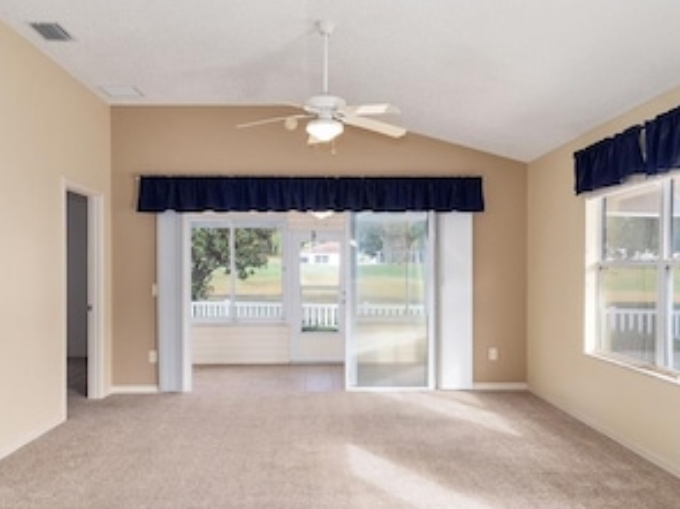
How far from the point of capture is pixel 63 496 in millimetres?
3489

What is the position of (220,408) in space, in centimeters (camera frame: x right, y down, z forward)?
(-115, 149, 579)

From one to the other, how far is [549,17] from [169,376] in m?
5.05

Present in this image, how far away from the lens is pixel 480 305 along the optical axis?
22.1ft

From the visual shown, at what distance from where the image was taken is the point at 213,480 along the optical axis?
3.78 metres

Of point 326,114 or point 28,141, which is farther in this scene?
point 28,141

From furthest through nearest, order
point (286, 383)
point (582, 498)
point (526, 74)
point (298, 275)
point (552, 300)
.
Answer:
point (298, 275), point (286, 383), point (552, 300), point (526, 74), point (582, 498)

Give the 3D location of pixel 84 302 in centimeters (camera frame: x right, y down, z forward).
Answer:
(-351, 68, 832)

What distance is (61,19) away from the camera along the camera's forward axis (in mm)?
4112

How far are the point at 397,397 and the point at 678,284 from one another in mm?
3012

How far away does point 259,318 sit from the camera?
880 centimetres

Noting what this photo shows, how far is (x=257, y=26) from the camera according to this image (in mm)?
4105

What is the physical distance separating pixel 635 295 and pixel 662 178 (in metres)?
0.94

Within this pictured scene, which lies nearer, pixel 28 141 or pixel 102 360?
pixel 28 141

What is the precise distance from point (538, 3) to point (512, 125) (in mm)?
2368

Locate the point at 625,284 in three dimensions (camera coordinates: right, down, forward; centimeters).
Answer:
(223, 24, 480)

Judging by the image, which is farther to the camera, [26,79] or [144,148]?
[144,148]

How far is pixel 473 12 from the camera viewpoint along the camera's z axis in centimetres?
353

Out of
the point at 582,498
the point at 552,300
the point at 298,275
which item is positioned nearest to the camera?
the point at 582,498

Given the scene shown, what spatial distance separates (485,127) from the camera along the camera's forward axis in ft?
19.2

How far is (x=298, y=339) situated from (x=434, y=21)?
19.0 ft

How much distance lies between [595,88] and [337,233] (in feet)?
16.3

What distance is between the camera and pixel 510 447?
14.7ft
